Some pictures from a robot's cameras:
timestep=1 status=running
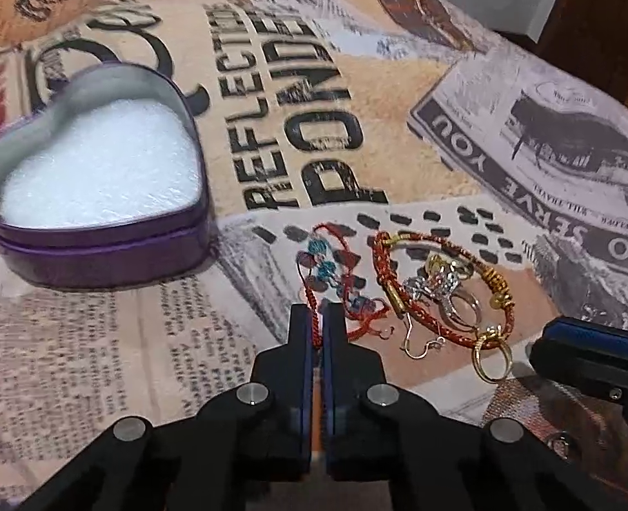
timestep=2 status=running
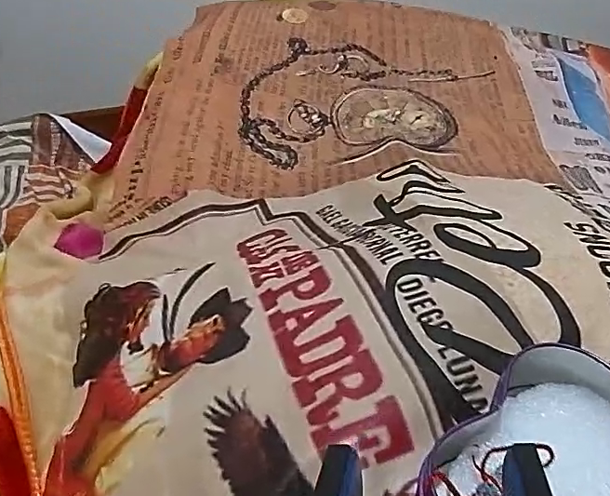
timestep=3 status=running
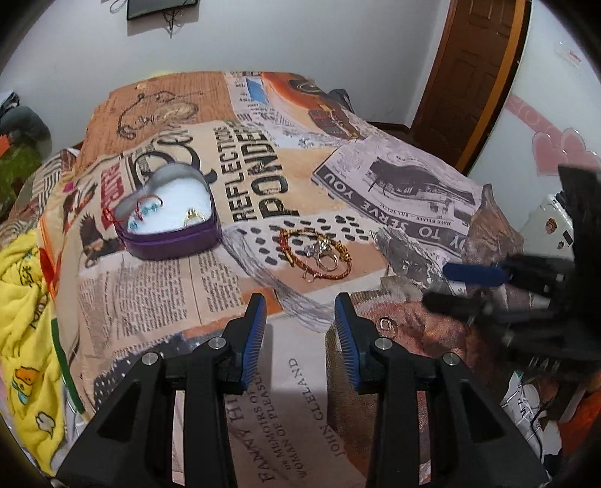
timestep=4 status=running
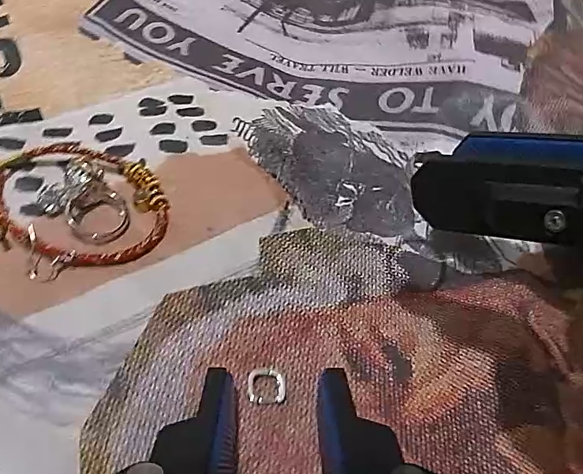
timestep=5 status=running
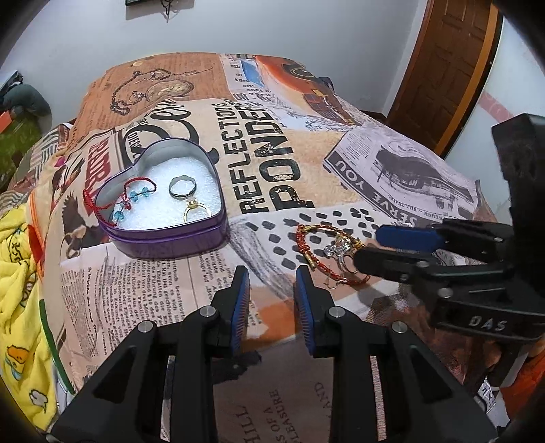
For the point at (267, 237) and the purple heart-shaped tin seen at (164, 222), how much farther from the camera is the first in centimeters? 3.3 cm
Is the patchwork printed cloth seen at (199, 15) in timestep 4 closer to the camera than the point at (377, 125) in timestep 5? yep
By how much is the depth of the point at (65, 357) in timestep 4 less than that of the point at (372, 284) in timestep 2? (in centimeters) 16.2 cm
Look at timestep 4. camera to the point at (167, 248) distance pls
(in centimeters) 15.0 cm
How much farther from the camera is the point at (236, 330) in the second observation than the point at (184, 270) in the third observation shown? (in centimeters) 11.4 cm
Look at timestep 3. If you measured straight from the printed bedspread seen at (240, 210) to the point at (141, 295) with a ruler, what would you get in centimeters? 12.8 cm
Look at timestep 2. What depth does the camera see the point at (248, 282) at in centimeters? 31.3 cm
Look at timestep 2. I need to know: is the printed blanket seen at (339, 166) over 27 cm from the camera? yep
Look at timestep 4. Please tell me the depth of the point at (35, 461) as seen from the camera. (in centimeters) 9.8 cm
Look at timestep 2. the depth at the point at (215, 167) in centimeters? 48.6 cm
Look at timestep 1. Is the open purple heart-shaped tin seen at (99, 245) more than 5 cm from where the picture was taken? yep
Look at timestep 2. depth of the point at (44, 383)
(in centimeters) 34.4 cm
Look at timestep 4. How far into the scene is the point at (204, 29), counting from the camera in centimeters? 22.9 cm
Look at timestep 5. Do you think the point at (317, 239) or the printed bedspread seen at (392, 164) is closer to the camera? the point at (317, 239)
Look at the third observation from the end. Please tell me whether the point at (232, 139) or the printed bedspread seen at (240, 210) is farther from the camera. the point at (232, 139)
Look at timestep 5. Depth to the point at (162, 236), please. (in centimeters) 11.5 cm
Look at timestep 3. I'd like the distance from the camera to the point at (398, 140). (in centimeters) 46.2 cm
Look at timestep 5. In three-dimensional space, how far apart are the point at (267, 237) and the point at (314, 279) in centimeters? 4.8 cm
